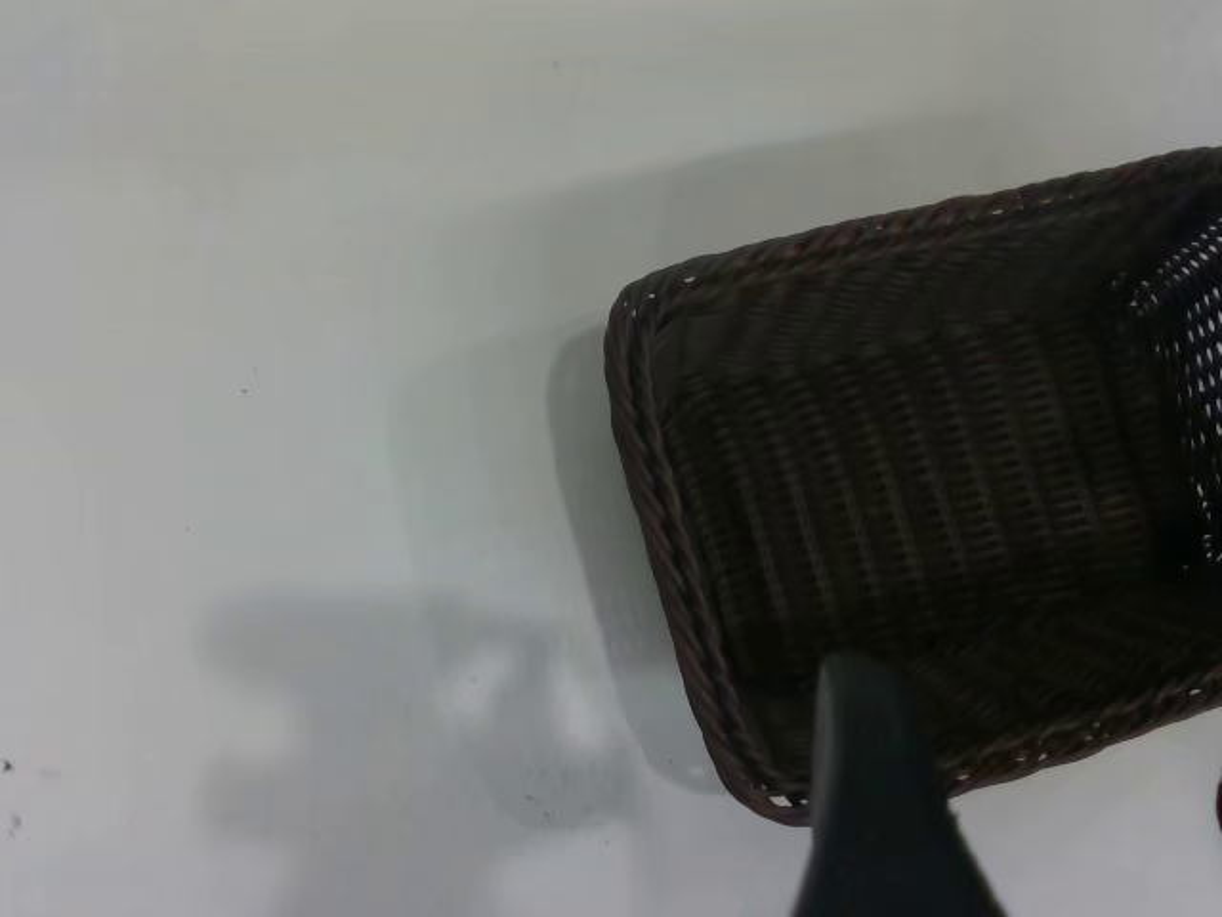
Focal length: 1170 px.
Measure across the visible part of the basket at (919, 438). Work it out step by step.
Actual size ≈ 20.5 cm
Edge pixels: (901, 212), (1018, 777)
Apparent size = √((1018 − 901)² + (777 − 212)²) = 577 px
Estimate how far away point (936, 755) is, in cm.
39.9
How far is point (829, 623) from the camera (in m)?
0.491
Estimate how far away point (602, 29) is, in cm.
52.9
